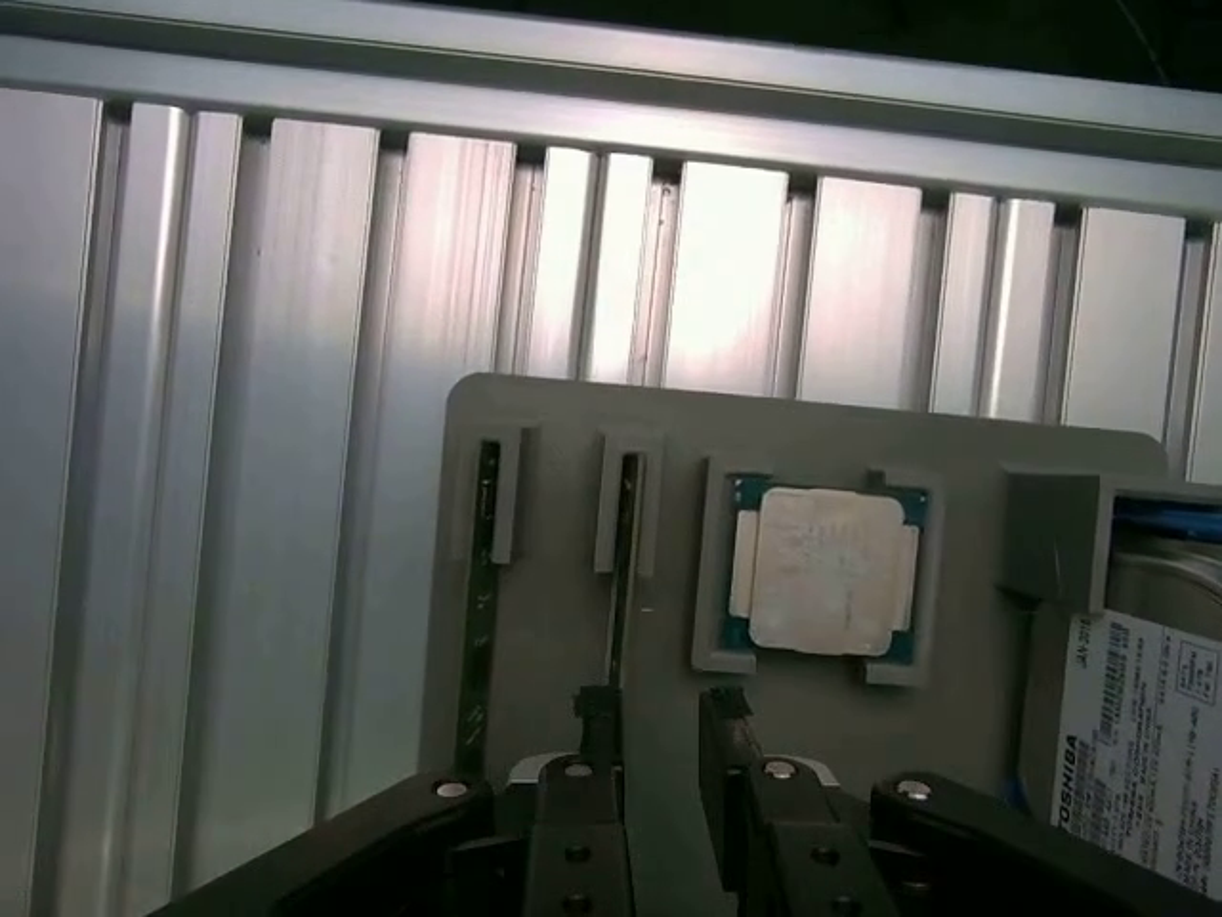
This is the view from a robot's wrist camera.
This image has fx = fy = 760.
If the square silver processor and the hard drive were packed in a box in reverse order from how the photo shows them, which side would the square silver processor be on, right or left? -> right
If the photo were flipped vertically, which side would the hard drive be on, left or right? -> right
Is there more horizontal room between the square silver processor and the left edge of the photo than between it and the right edge? -> yes
